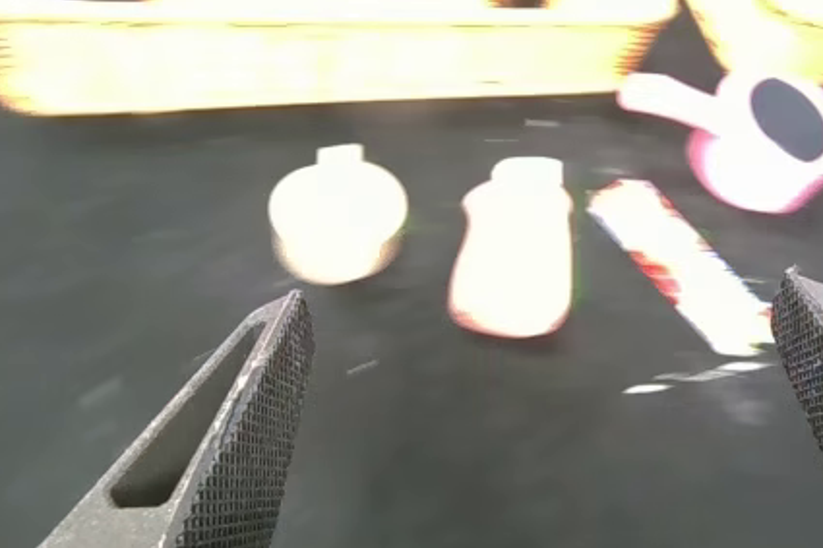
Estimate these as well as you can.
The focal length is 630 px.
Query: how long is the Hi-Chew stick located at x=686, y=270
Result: Roughly 14.0 centimetres at its longest.
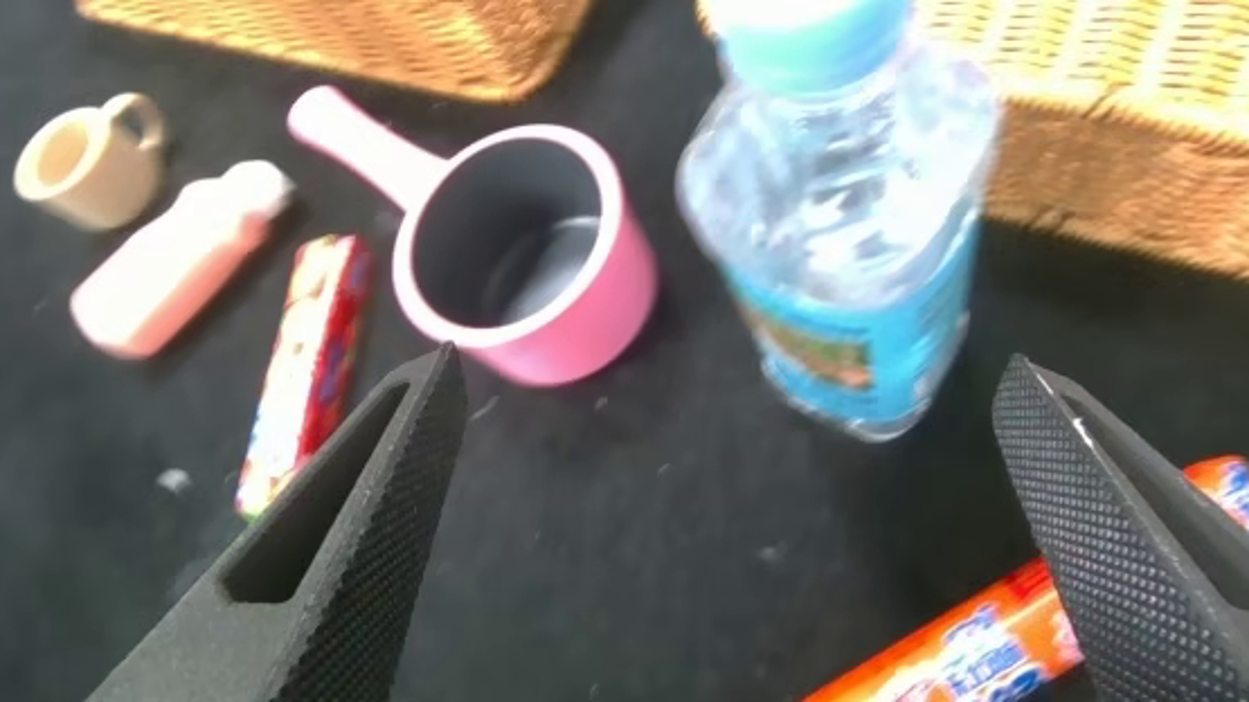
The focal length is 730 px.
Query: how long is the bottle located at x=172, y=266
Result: Roughly 12.2 centimetres at its longest.
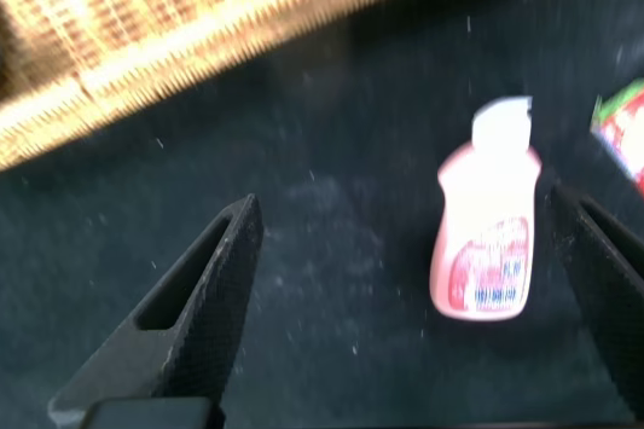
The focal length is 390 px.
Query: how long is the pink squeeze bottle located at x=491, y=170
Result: Roughly 11.5 centimetres at its longest.
